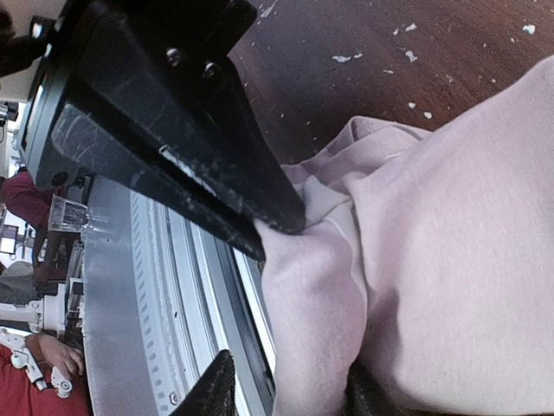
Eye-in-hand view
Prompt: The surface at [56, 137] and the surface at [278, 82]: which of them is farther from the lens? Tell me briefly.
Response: My answer is the surface at [278, 82].

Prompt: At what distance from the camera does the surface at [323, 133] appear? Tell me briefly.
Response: It's about 12.7cm away.

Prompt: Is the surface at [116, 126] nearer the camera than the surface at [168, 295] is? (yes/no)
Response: yes

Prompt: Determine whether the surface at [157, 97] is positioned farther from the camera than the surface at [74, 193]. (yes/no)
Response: no

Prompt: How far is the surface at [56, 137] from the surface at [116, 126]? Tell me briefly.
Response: Close to 2.3cm.

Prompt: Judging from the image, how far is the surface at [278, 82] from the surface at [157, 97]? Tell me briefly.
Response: The distance is about 10.7cm.

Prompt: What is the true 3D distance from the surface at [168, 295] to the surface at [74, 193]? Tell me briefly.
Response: roughly 66.2cm

